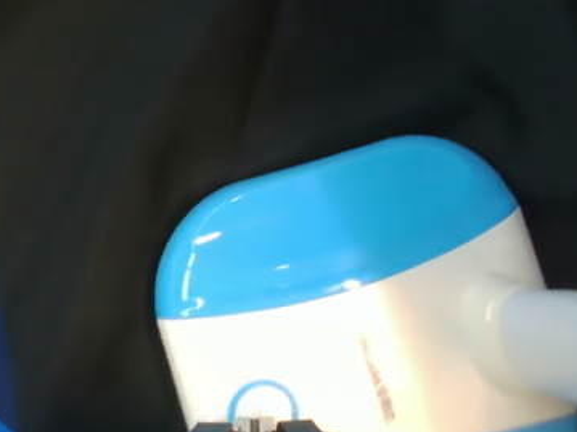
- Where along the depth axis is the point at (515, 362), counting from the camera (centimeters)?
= 25.4
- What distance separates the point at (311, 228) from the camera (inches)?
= 11.0
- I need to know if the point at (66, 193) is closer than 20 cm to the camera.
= No
